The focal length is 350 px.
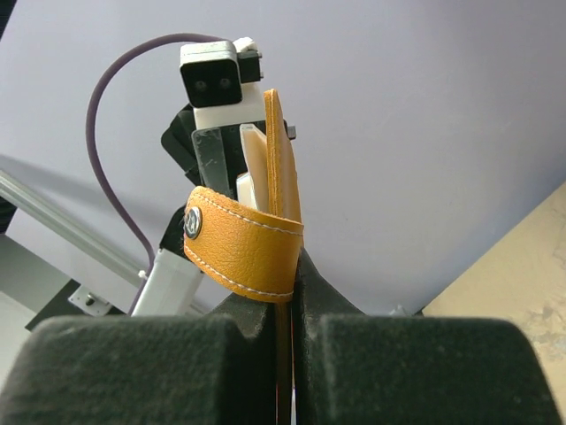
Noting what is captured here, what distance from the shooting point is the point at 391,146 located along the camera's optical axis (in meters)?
0.619

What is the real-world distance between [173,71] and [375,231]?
473 millimetres

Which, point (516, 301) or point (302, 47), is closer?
point (516, 301)

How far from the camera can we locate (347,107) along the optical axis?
0.603 m

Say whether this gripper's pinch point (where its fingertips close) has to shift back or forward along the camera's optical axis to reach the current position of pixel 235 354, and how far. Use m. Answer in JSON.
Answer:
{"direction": "back", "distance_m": 0.109}

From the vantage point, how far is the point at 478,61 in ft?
1.836

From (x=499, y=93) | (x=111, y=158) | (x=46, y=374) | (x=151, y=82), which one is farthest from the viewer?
(x=111, y=158)

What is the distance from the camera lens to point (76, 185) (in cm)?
70.4

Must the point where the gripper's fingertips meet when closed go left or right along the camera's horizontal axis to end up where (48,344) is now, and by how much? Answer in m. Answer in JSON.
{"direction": "left", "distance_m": 0.022}

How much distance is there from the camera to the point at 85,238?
2.361ft

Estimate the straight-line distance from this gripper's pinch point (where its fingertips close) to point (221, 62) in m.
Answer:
0.170

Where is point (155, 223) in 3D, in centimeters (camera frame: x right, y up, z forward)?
(-27.7, -1.3, 71.9)

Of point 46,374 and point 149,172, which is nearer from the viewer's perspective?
point 46,374

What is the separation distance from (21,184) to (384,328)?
0.884 m

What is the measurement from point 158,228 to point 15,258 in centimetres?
306.9

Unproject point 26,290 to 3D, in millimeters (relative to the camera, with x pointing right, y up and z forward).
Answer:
(-2114, -593, 2767)

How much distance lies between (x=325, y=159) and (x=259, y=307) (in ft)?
1.886

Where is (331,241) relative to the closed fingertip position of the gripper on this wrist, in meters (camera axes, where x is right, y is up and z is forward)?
(0.086, -0.032, 0.547)

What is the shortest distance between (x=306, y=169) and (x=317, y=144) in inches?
1.99

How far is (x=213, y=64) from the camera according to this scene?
250 mm

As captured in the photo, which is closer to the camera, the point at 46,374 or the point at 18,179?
the point at 46,374

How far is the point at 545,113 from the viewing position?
57.2 centimetres

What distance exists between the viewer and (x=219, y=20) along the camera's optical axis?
0.570 metres

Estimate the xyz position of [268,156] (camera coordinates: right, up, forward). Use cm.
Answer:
(-0.7, 2.0, 11.2)

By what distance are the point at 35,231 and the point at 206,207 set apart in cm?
107.6

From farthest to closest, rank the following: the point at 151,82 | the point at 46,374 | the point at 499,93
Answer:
the point at 151,82
the point at 499,93
the point at 46,374

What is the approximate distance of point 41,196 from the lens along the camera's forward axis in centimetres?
71.9
